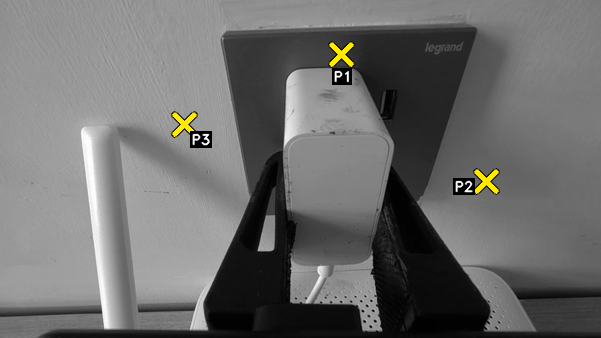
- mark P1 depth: 10 centimeters
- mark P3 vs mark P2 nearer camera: Mark P3
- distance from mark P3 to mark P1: 8 centimeters
